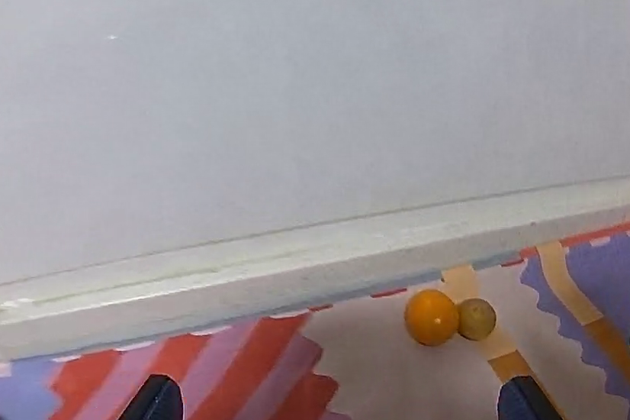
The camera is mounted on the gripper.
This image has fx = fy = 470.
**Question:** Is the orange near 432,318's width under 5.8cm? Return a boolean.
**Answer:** True

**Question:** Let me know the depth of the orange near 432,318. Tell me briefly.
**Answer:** The z-distance from the camera to the orange near 432,318 is 286mm.

